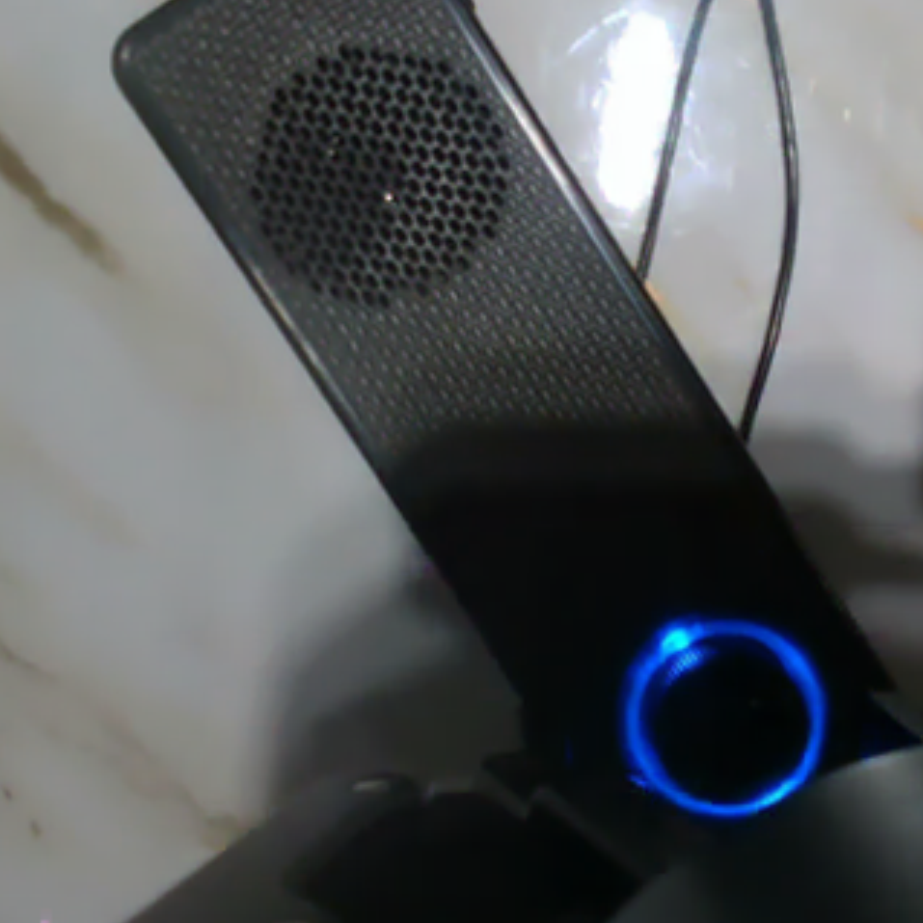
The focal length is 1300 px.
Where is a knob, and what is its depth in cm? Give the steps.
Location: (724, 719)
Edge pixels: (623, 714), (822, 724)
Size in the image = sqrt((822 - 623)^2 + (724 - 714)^2) = 199 px
Actual size ≈ 3.5 cm
Depth = focal length * actual size / size in the image = 1300 * 3.5 / 199 = 22.9 cm
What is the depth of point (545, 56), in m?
0.281
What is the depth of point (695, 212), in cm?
28.3
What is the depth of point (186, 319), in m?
0.292
